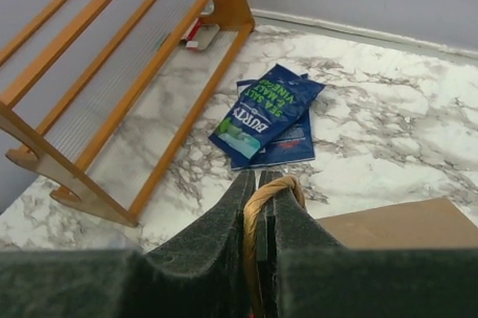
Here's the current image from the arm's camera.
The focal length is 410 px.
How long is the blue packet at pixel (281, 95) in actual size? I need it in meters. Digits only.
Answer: 0.180
